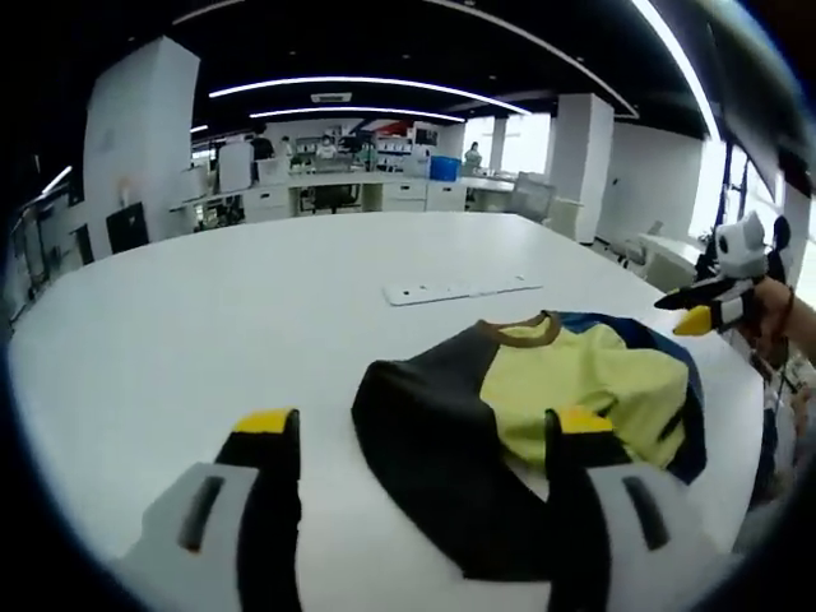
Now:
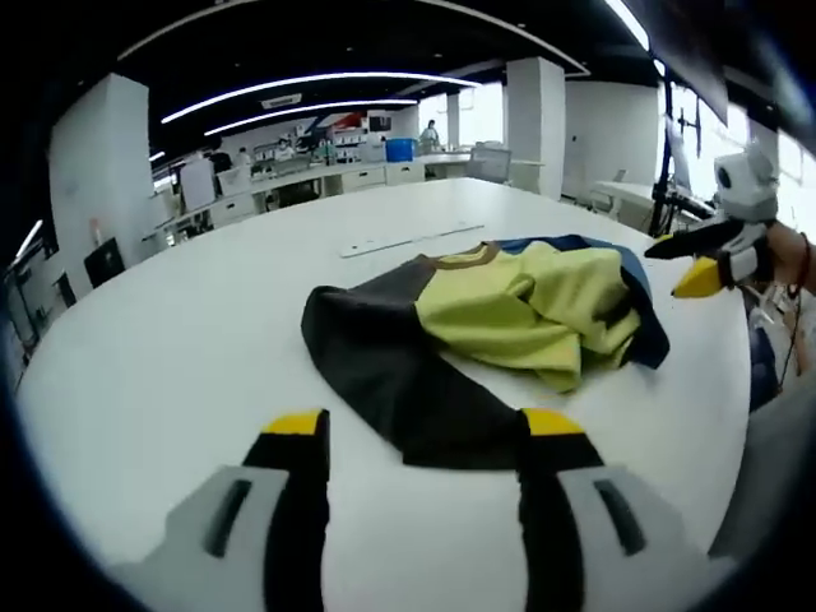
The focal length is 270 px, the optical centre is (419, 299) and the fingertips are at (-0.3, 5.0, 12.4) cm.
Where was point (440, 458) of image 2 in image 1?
[499, 575]
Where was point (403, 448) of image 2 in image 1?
[463, 564]
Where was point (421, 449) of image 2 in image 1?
[481, 566]
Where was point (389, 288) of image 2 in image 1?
[451, 364]
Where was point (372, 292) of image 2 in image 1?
[434, 368]
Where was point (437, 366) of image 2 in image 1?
[507, 482]
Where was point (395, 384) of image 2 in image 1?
[460, 499]
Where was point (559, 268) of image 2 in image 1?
[630, 374]
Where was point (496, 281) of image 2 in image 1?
[562, 371]
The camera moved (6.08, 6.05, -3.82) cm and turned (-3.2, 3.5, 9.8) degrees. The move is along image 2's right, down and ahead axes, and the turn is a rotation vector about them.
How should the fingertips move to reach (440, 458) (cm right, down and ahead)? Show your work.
Match in image 1: (499, 575)
Lens distortion: too large to triangulate
Depth ~ 15.0 cm
Right of the camera ~ 1.4 cm
Down from the camera ~ 10.1 cm
Offset = (right, down, depth) - fingertips = (1.4, 10.1, 15.0) - (-0.3, 5.0, 12.4) = (1.7, 5.1, 2.6) cm
Is that point where the fingertips would close? no
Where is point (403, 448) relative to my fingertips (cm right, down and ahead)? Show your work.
Match in image 1: (463, 564)
Lens distortion: too large to triangulate
Depth ~ 15.3 cm
Right of the camera ~ -1.0 cm
Down from the camera ~ 9.4 cm
Offset = (right, down, depth) - fingertips = (-1.0, 9.4, 15.3) - (-0.3, 5.0, 12.4) = (-0.7, 4.4, 2.9) cm
Is that point where the fingertips would close? no
